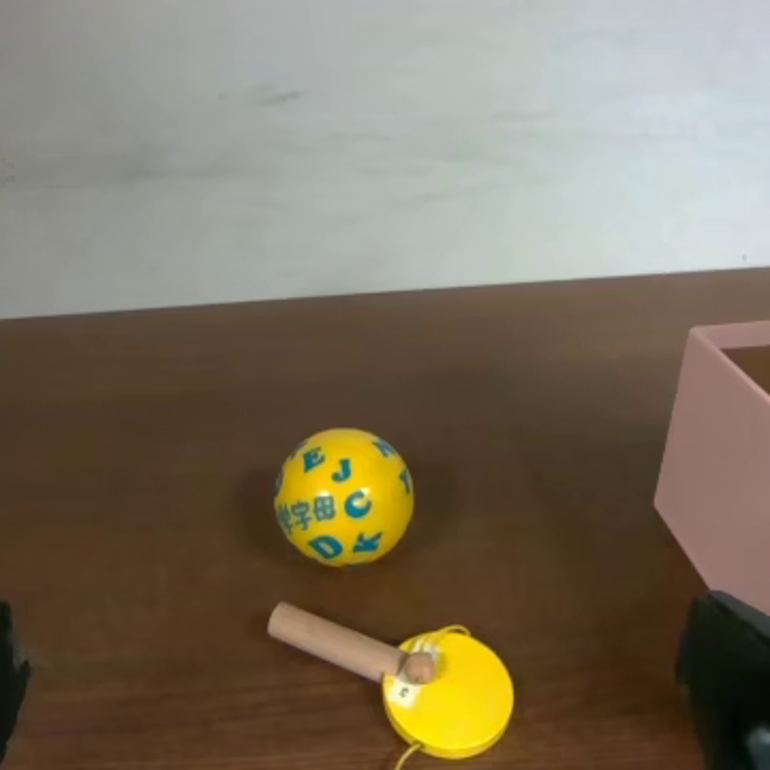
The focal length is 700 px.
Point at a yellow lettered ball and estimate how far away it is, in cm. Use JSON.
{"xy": [343, 488], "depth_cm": 32.0}
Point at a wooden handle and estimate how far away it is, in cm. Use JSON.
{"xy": [300, 629], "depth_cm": 28.7}
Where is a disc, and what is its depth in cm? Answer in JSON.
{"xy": [452, 713], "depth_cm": 25.6}
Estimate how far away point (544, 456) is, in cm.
40.5
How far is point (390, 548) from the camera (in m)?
0.334
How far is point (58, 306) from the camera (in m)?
0.613
